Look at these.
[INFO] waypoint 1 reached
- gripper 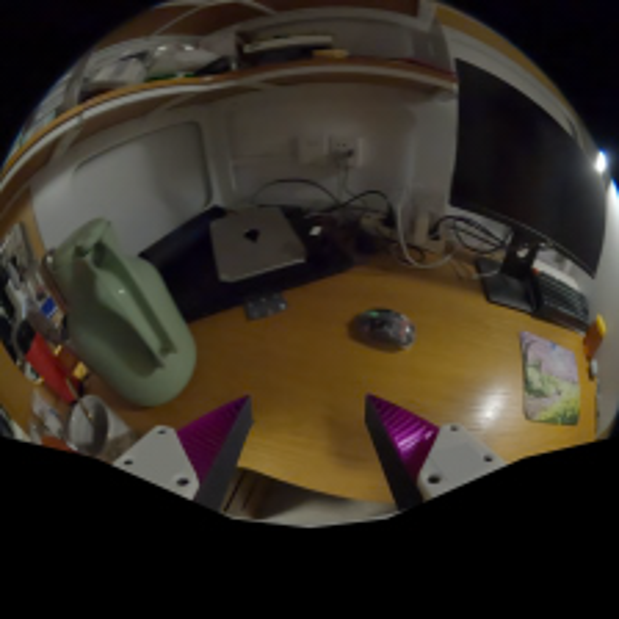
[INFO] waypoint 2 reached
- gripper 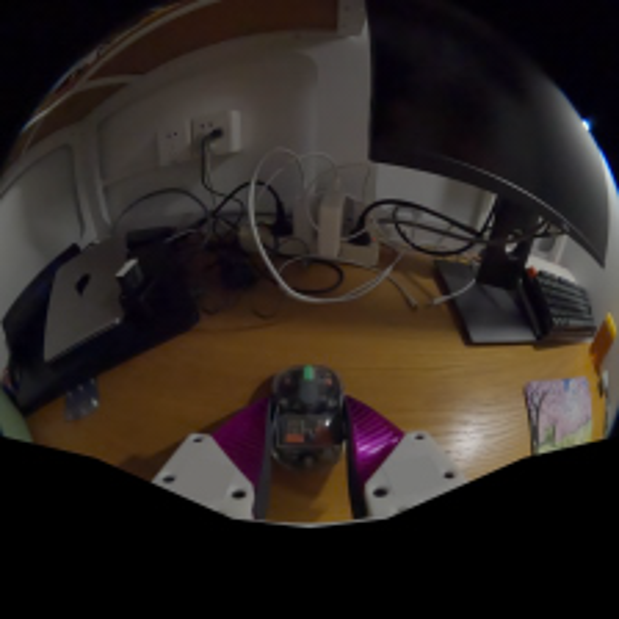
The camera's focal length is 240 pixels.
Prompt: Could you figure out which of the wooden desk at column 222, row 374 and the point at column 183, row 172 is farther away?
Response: the point at column 183, row 172

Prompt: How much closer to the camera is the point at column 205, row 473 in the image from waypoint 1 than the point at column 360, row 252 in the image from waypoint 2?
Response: 29.4 cm

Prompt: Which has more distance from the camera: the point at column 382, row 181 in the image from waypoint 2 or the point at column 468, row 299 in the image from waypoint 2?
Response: the point at column 382, row 181 in the image from waypoint 2

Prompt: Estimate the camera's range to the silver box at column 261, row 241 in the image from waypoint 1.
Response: 51.4 cm

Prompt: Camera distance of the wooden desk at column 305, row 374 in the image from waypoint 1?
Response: 34.9 cm

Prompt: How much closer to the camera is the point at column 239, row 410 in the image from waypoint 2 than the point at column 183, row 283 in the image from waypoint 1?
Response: 26.7 cm

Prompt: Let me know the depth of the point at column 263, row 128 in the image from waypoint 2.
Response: 34.1 cm

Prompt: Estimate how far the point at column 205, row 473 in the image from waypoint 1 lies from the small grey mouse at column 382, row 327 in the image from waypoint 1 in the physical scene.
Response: 33.8 cm

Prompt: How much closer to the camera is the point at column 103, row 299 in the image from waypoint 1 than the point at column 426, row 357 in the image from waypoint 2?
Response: 8.9 cm

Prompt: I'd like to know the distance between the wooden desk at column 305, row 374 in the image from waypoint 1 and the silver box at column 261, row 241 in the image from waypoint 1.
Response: 31.2 cm

